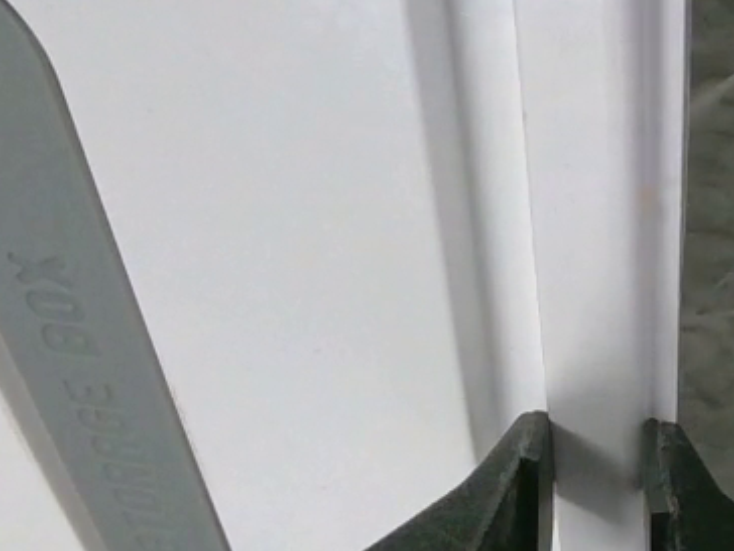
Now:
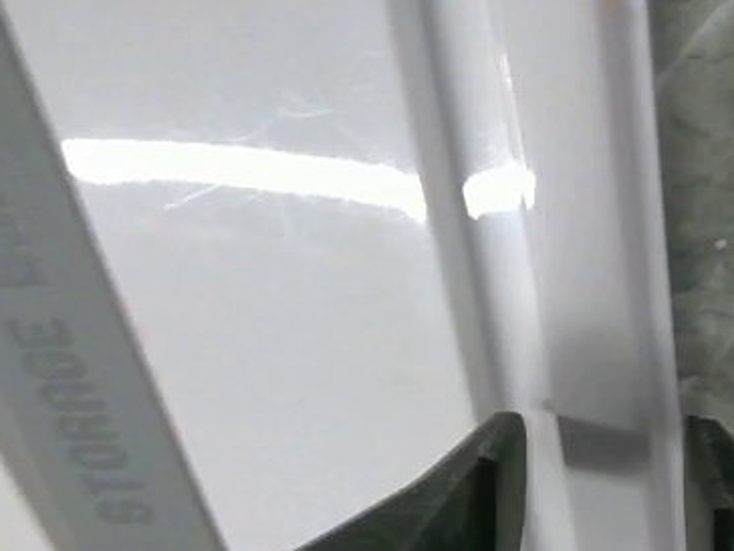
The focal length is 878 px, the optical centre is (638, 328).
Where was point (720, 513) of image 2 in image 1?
on the gripper
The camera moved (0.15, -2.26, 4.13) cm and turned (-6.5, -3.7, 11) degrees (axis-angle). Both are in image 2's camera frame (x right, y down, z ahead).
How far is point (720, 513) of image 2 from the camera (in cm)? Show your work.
Match in image 1: it moves with the camera, so can't triangulate
Depth: about 9.9 cm
